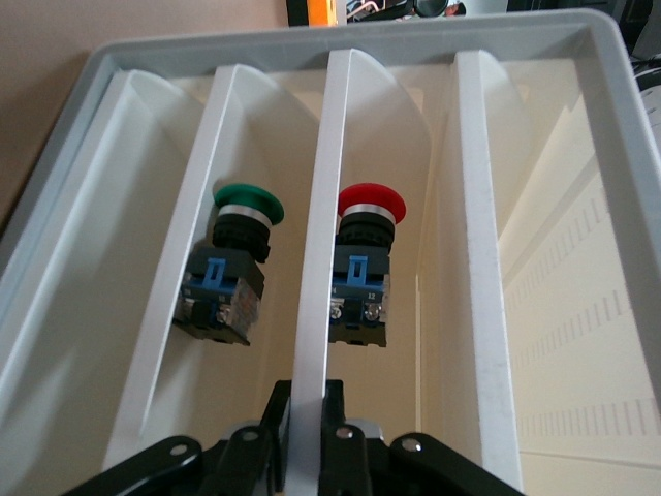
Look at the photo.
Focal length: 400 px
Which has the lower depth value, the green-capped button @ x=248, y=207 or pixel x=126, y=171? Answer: the green-capped button @ x=248, y=207
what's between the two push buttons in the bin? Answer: A white divider
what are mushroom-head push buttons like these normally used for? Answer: Switching machines or circuits by hand
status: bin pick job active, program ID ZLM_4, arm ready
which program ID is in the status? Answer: ZLM_4
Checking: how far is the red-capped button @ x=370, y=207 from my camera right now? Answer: 20.9 centimeters
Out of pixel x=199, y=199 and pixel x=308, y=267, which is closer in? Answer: pixel x=308, y=267
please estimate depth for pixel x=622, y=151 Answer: 17.1 centimeters
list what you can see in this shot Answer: A light-coloured bin with dividers, a green push button, a red push button and black gripper fingers.
